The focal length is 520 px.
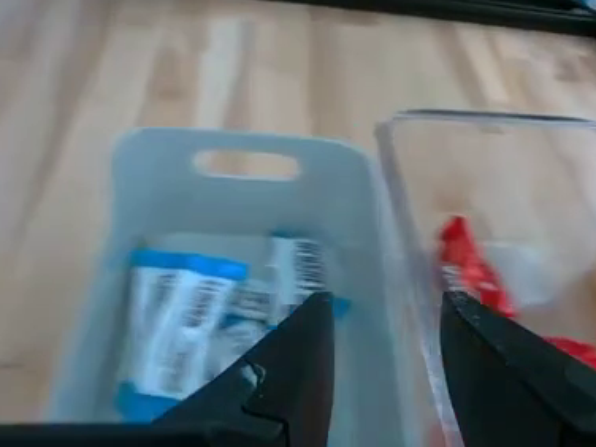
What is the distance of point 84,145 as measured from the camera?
383 mm

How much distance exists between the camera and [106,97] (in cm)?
42.1

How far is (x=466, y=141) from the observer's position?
42.8cm

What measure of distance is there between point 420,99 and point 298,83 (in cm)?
11.1

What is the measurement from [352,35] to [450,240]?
294 mm

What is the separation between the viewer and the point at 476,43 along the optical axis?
0.547 m

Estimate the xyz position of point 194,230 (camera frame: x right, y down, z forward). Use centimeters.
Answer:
(-6.3, 0.5, 32.8)

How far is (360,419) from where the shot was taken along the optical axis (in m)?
0.254

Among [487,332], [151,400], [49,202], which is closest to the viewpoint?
[487,332]

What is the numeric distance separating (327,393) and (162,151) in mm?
225

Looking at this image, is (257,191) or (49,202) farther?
(49,202)

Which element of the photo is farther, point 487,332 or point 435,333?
point 435,333

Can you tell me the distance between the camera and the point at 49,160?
0.370 m

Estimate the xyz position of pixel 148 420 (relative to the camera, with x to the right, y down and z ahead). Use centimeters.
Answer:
(-6.7, 8.9, 23.9)

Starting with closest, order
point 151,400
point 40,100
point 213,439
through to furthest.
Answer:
point 213,439, point 151,400, point 40,100

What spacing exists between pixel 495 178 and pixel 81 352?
316 mm

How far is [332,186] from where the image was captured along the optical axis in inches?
11.82

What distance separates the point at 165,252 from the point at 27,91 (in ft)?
0.684

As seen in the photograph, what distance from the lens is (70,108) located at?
40.9cm

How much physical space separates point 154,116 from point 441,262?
245 mm

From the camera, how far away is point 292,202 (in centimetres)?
31.3

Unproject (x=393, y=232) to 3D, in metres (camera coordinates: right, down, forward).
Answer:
(0.047, 0.004, 0.248)

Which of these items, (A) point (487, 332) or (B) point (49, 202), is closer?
(A) point (487, 332)
